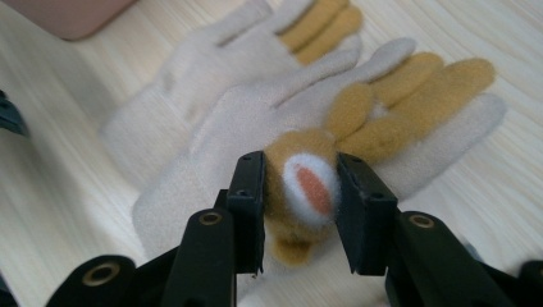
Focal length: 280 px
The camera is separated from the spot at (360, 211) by 7.1 cm.
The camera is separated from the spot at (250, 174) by 8.2 cm.
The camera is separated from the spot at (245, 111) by 13.8 cm.
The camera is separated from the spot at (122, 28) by 22.5 cm.
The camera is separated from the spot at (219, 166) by 13.0 cm.
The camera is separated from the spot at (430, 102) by 11.0 cm.
